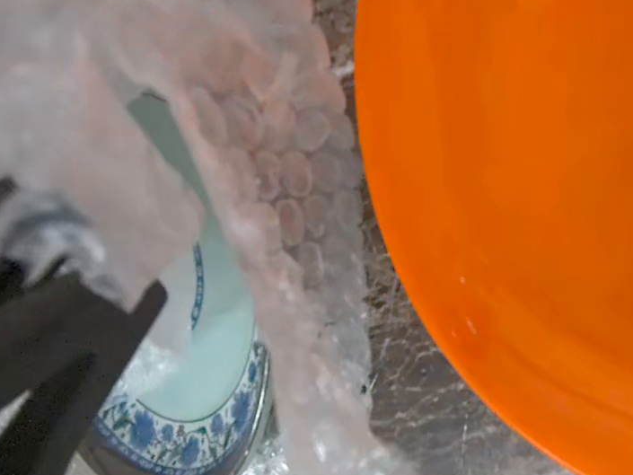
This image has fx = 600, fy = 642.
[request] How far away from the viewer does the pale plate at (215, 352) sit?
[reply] Roughly 21.3 cm
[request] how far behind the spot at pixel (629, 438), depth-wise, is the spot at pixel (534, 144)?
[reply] Roughly 2.1 cm
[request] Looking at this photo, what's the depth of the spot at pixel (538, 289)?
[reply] Roughly 12.0 cm
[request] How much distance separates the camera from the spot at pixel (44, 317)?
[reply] Roughly 10.8 cm
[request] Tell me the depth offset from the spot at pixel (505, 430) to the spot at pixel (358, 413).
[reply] Roughly 3.4 cm
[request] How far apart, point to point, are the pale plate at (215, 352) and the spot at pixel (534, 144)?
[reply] Roughly 13.1 cm
